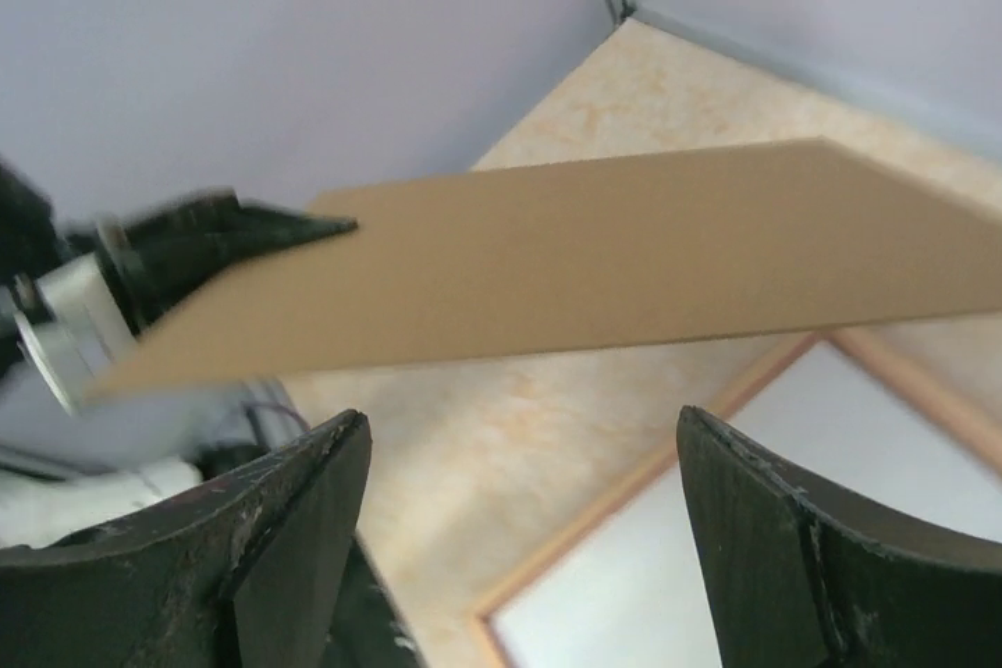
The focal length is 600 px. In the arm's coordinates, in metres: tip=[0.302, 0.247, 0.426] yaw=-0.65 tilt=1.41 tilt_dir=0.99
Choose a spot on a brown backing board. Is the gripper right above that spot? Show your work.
Brown backing board: pixel (766, 237)
Spot straight below the gripper: (734, 603)
Offset right in the image ≈ 0.071 m
Offset up in the image ≈ 0.120 m
Image right, in the arm's axes = (cos(yaw), sin(yaw)) = (cos(-0.65), sin(-0.65)) = (0.796, -0.605)
Image up, in the arm's axes = (-sin(yaw), cos(yaw)) = (0.605, 0.796)
Move = offset right × image right + offset up × image up = 0.071 × (0.796, -0.605) + 0.120 × (0.605, 0.796) = (0.129, 0.053) m
Target = tip + move = (0.302, 0.247) + (0.129, 0.053) = (0.431, 0.300) m
Distance to move = √(0.129² + 0.053²) = 0.139 m
Lined up (within 0.02 m)? 0.139 ≥ 0.02, so no
